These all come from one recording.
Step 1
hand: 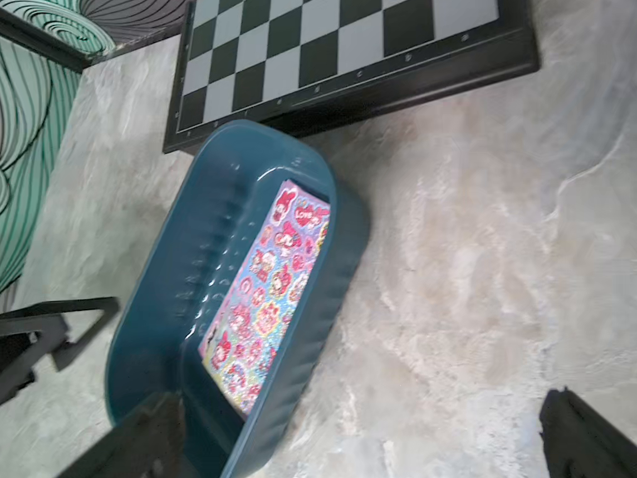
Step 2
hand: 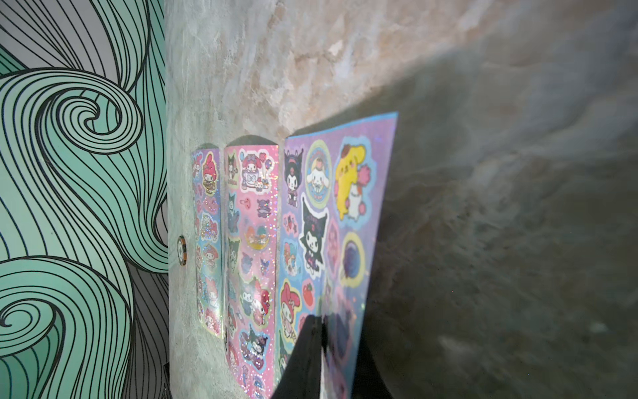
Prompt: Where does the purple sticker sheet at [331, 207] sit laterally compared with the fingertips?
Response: 0.2 centimetres right

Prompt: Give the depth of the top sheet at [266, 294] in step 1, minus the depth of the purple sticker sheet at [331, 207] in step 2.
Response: 23.4 centimetres

